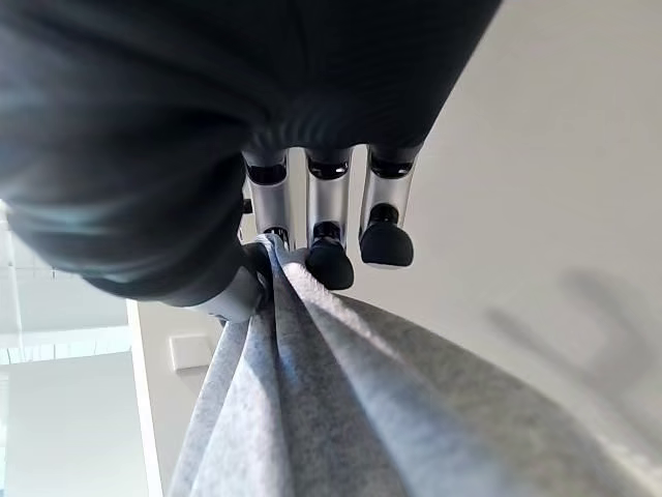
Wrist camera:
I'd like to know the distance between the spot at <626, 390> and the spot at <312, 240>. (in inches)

approximately 7.8 inches

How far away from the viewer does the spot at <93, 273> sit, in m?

approximately 0.069 metres

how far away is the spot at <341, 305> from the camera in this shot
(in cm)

approximately 9.7 centimetres

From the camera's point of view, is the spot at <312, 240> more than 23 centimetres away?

no

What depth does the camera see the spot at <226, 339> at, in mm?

approximately 101 millimetres

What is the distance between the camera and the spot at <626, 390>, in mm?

approximately 182 millimetres

